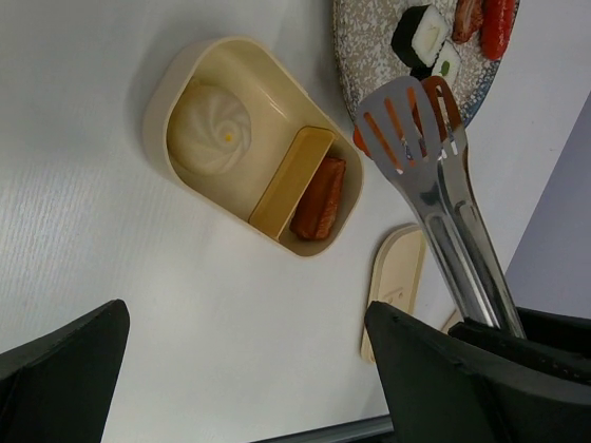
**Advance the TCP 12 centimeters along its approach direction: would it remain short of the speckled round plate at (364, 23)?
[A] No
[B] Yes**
B

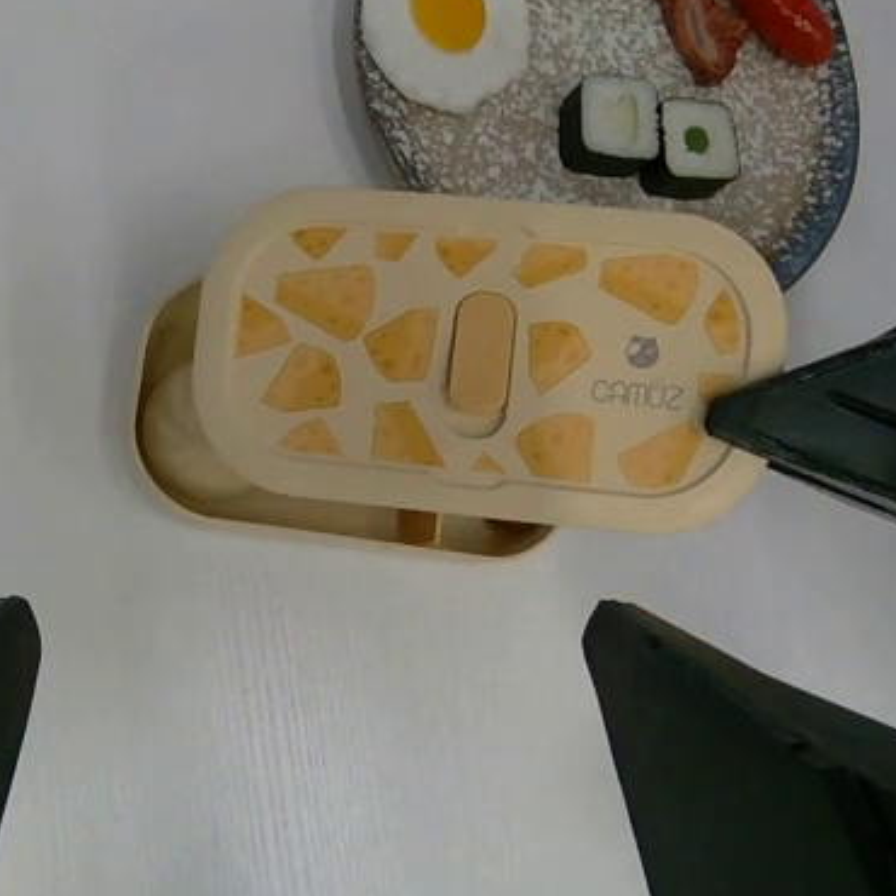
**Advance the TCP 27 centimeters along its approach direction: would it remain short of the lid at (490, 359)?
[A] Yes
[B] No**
B

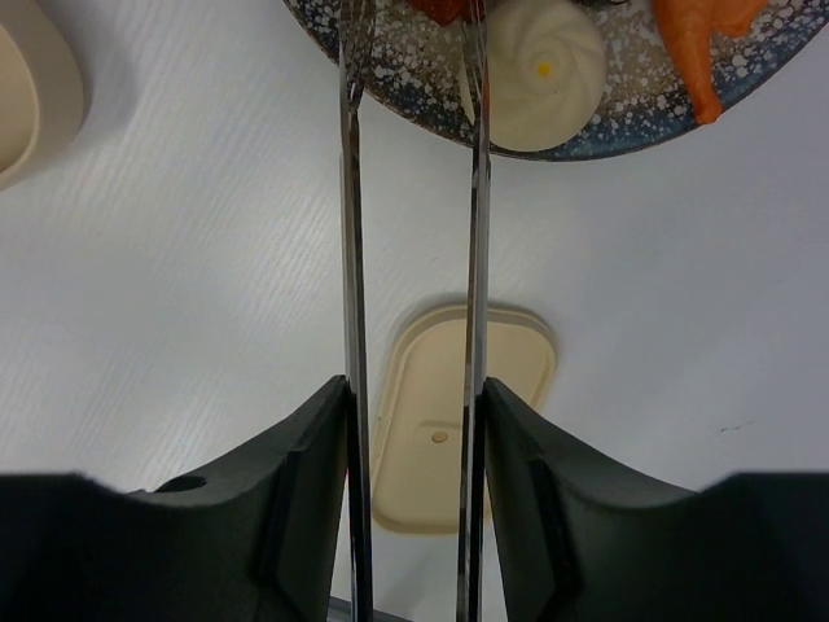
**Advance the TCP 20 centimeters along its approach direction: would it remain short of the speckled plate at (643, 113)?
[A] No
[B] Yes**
A

